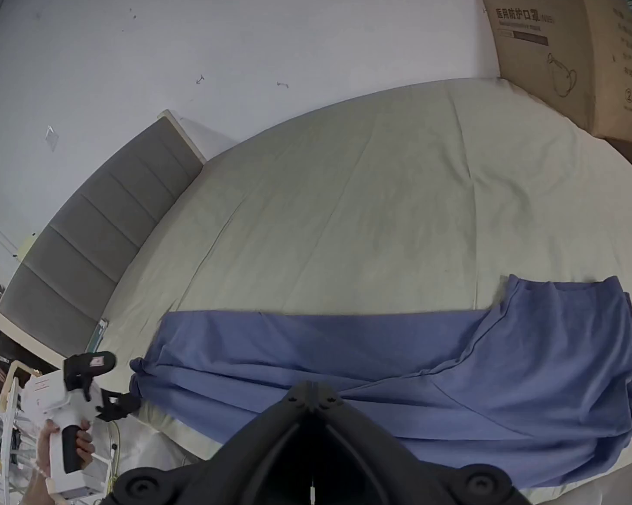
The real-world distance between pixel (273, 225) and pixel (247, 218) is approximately 10 centimeters.
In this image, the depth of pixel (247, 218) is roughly 52 centimeters.
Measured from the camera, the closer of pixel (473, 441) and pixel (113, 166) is pixel (473, 441).
